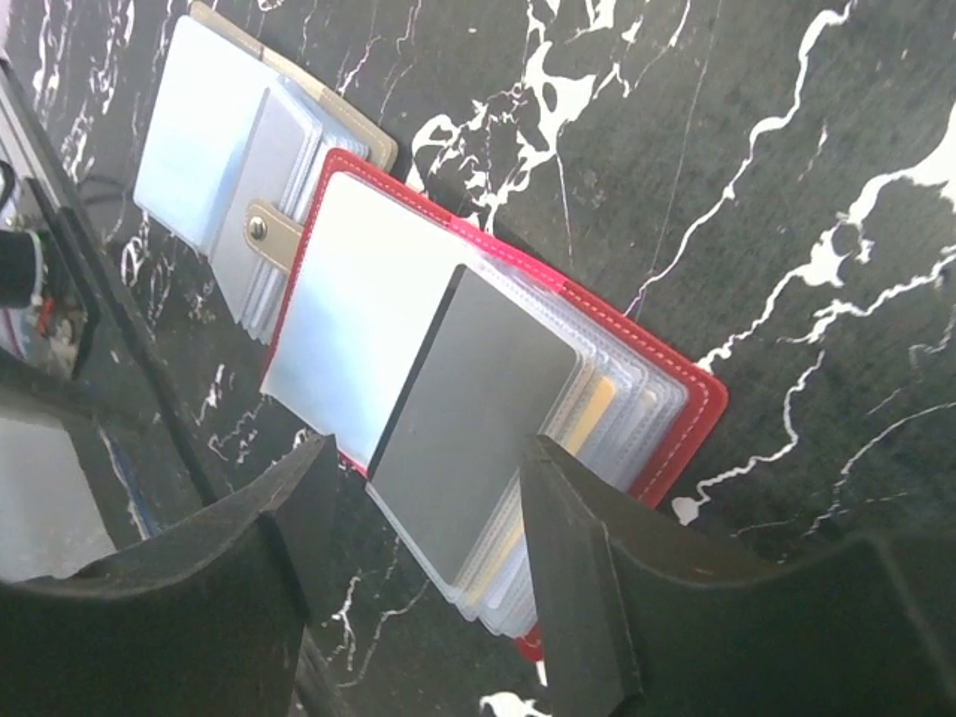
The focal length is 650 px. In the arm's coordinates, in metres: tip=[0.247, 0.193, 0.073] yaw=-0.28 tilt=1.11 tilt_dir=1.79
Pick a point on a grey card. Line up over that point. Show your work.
Grey card: at (474, 433)
Spot straight below the gripper: (570, 431)
Error right in the image ≈ -0.020 m
Error up in the image ≈ 0.000 m
Image right, in the arm's axes = (cos(yaw), sin(yaw)) = (cos(-0.28), sin(-0.28)) = (0.961, -0.276)
Image up, in the arm's axes = (-sin(yaw), cos(yaw)) = (0.276, 0.961)
Move = error right · image right + error up · image up = -0.020 · (0.961, -0.276) + 0.000 · (0.276, 0.961) = (-0.019, 0.006) m
New position = tip + move = (0.247, 0.193) + (-0.019, 0.006) = (0.228, 0.199) m
Distance to move = √((-0.019)² + 0.006²) = 0.01992 m
Lined up before moving (within 0.02 m)? 0.01992 < 0.02, so yes
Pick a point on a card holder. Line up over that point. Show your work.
Card holder: at (686, 401)
Spot straight below the gripper: (570, 431)
Error right in the image ≈ 0.038 m
Error up in the image ≈ 0.010 m
Image right, in the arm's axes = (cos(yaw), sin(yaw)) = (cos(-0.28), sin(-0.28)) = (0.961, -0.276)
Image up, in the arm's axes = (-sin(yaw), cos(yaw)) = (0.276, 0.961)
Move = error right · image right + error up · image up = 0.038 · (0.961, -0.276) + 0.010 · (0.276, 0.961) = (0.039, -0.001) m
New position = tip + move = (0.247, 0.193) + (0.039, -0.001) = (0.286, 0.192) m
Distance to move = √(0.039² + (-0.001)²) = 0.039 m
Lined up before moving (within 0.02 m)? 0.039 ≥ 0.02, so no
